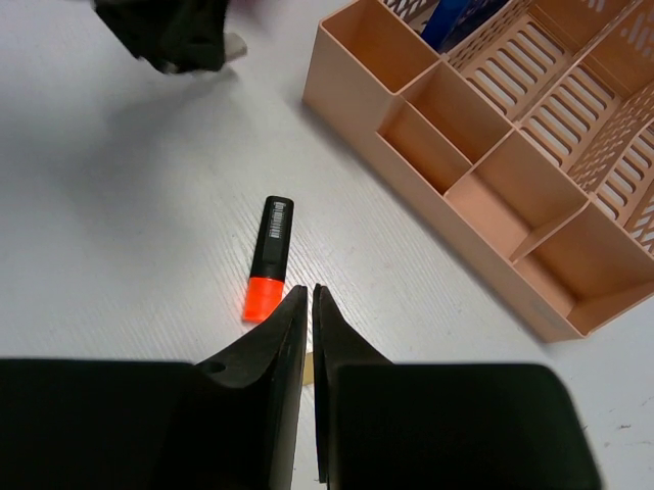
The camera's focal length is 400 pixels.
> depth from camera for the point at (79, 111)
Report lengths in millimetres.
That's 334 millimetres.
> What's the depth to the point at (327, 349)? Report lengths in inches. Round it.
Somewhere near 3 inches.
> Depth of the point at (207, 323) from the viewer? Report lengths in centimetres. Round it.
It's 30 centimetres away.
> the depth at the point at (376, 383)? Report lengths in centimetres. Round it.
Estimated at 3 centimetres.
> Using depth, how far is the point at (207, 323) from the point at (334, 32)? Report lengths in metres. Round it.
Roughly 0.26 metres.
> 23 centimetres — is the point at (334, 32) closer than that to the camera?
nope
